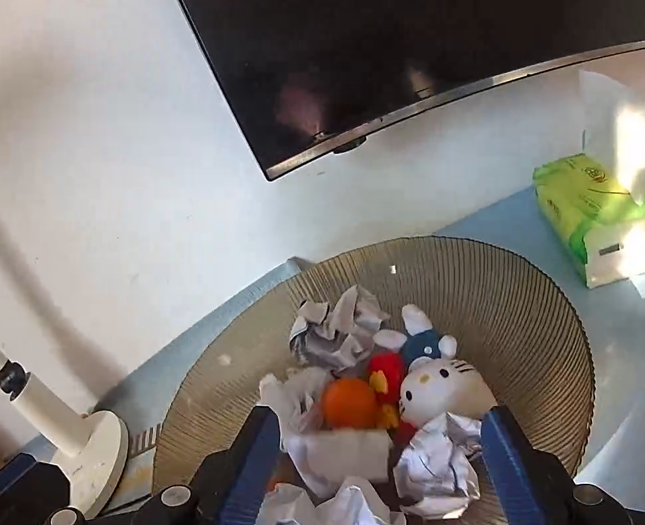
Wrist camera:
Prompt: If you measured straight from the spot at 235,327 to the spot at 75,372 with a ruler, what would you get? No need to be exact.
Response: 28 centimeters

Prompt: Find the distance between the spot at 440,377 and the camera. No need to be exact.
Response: 23 centimeters

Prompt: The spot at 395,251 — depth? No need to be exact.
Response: 31 centimeters

